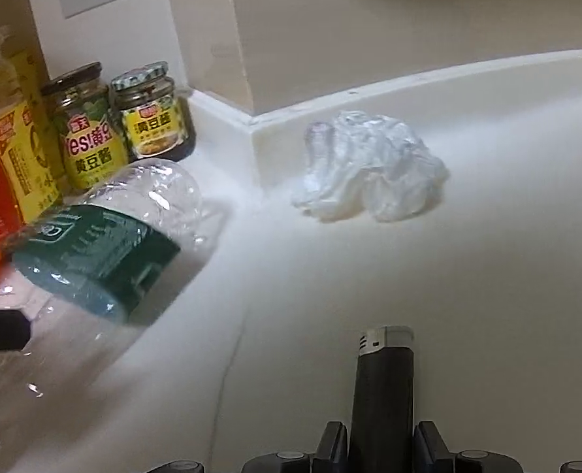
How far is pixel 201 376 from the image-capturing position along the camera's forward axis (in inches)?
8.64

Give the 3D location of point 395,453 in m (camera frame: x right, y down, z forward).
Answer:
(0.027, 0.058, 0.119)

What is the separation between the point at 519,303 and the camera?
216 mm

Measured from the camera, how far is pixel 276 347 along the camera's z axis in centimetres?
22.5

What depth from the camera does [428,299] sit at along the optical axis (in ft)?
0.760

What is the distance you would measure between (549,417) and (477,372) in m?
0.037

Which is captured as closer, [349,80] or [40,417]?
[40,417]

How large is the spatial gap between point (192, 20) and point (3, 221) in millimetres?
244

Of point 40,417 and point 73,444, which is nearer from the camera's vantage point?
point 73,444

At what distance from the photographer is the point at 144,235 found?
0.897ft

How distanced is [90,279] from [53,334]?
0.229 feet

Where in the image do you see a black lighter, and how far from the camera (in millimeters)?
[385,407], 133 millimeters

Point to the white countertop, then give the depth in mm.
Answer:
(577, 270), 227 mm

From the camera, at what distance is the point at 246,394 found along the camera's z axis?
20.3cm

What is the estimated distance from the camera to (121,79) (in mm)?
454

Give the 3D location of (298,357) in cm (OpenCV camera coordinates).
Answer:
(0.3, 5.4, 21.6)

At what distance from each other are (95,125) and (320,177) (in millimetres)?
261

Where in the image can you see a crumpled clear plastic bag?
(375, 169)

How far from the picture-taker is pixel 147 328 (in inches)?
10.30

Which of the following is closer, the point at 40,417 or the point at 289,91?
the point at 40,417
